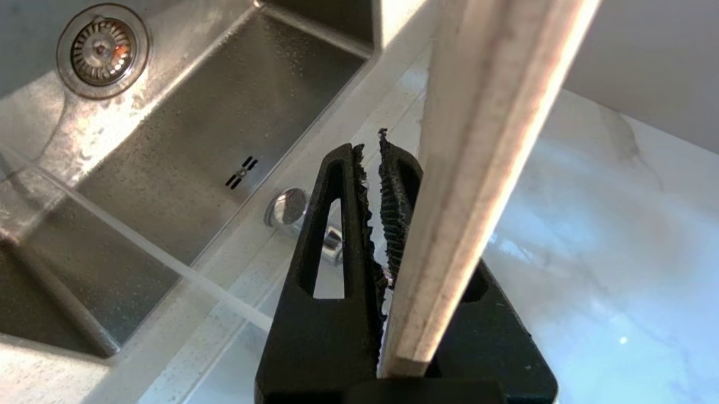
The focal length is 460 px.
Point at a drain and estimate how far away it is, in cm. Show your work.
Position in the image: (104, 42)
Opposite edges: (103, 4), (103, 98)
Span in the image = 98 - 4 = 94 px
Actual span: about 11.2 cm
Depth = focal length * actual span / span in the image = 460 * 11.2 / 94 = 54.8 cm
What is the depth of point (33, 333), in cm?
38.9
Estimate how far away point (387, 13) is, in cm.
59.2
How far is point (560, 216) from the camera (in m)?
0.613
